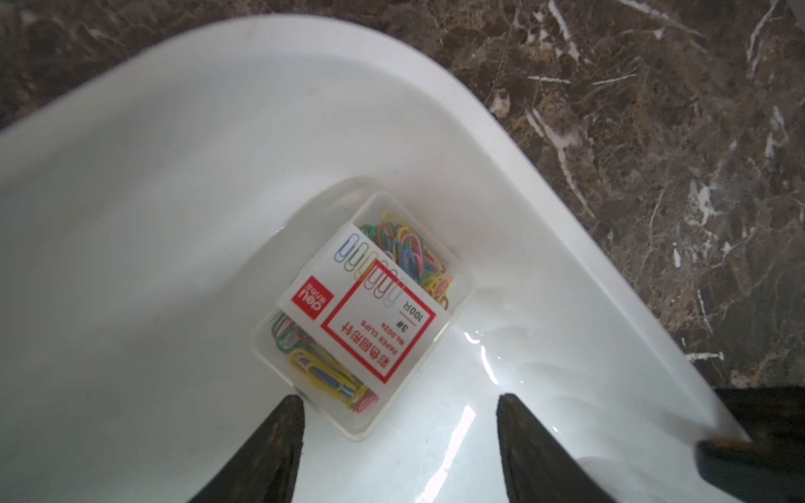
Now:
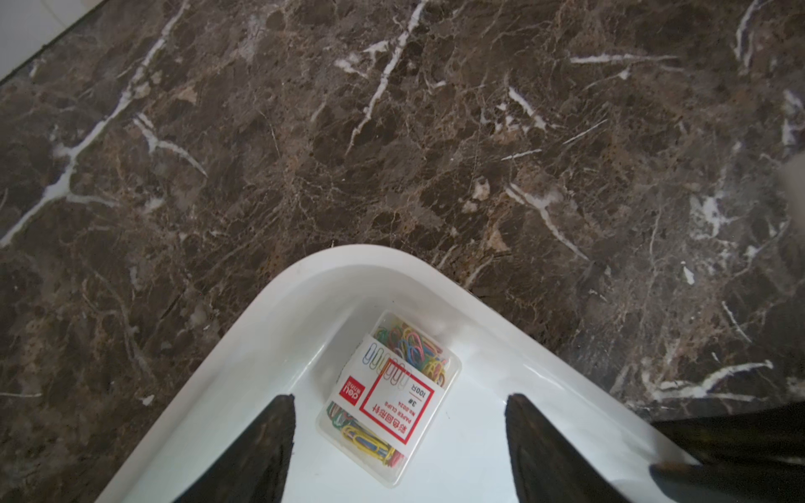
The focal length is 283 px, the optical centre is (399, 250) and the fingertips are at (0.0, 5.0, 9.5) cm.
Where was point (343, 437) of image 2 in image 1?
[290, 366]
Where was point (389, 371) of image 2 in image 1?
[373, 278]
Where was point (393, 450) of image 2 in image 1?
[364, 390]
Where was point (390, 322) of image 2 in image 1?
[380, 213]
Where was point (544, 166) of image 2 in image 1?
[570, 101]
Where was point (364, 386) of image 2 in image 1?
[333, 294]
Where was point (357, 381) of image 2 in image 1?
[323, 285]
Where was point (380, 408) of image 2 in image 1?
[353, 328]
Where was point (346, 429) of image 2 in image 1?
[297, 354]
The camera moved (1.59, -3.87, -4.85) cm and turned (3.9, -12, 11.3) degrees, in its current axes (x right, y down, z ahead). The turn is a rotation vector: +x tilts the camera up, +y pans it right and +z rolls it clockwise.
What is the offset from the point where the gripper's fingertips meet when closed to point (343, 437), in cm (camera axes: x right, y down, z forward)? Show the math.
Match in image 1: (290, 366)
Lens distortion: small, but non-square pixels can throw off triangulation
Estimated depth ≈ 14.5 cm
Right of the camera ≈ -2.9 cm
Down from the camera ≈ 9.0 cm
From the fingertips = (right, down, depth) - fingertips = (-2.9, 9.0, 14.5) - (0.0, 5.0, 9.5) = (-2.9, 4.0, 5.0) cm
Would the fingertips close on that exact spot? no
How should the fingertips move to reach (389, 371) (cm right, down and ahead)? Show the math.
Match in image 1: (373, 278)
Lens distortion: small, but non-square pixels can throw off triangulation
Estimated depth ≈ 14.9 cm
Right of the camera ≈ -0.5 cm
Down from the camera ≈ 6.0 cm
From the fingertips = (right, down, depth) - fingertips = (-0.5, 6.0, 14.9) - (0.0, 5.0, 9.5) = (-0.5, 1.0, 5.4) cm
Would the fingertips close on that exact spot? no
